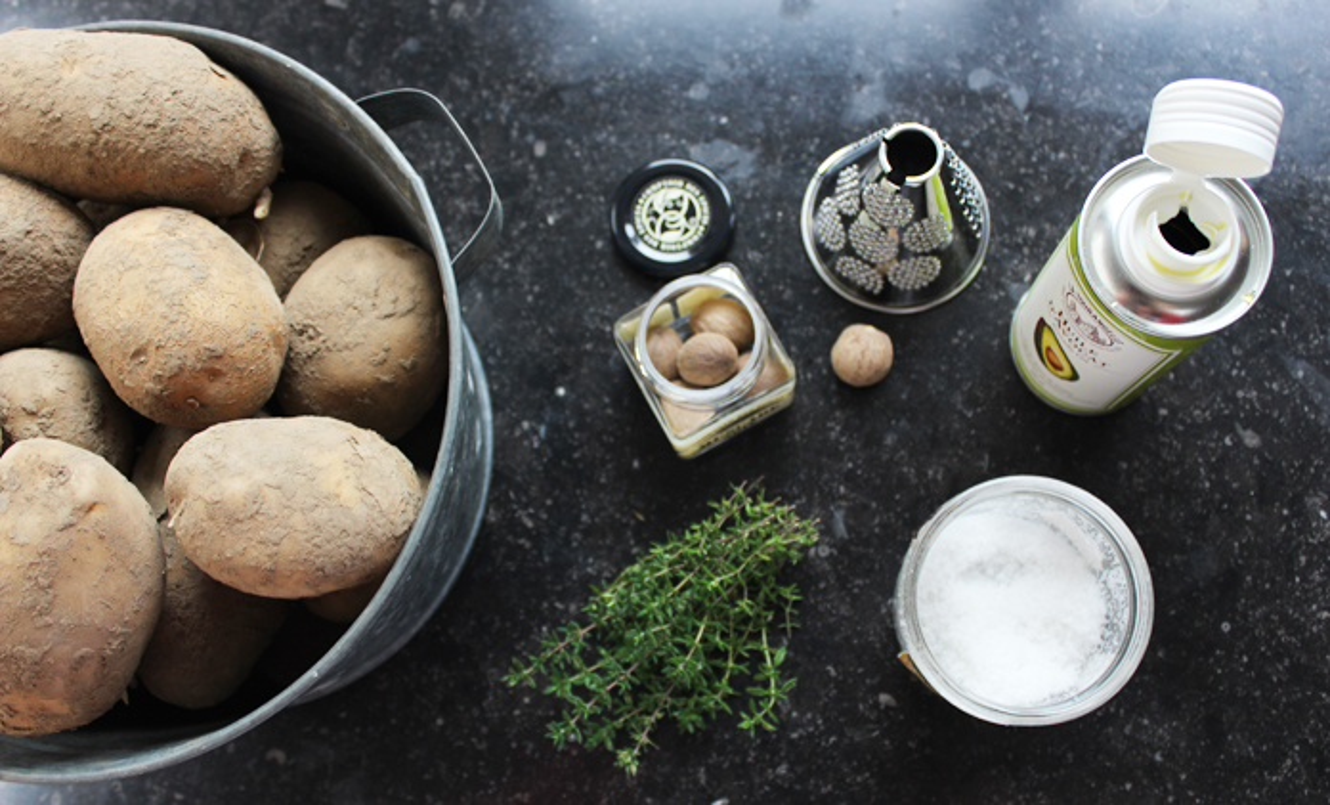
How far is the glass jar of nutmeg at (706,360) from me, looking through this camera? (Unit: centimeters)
40.2
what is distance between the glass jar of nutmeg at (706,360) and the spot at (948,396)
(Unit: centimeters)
10.9
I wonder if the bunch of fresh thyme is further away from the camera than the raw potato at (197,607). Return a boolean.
true
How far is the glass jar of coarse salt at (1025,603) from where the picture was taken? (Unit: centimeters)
41.1
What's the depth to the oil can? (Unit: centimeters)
34.8
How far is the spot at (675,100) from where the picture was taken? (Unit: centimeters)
46.2
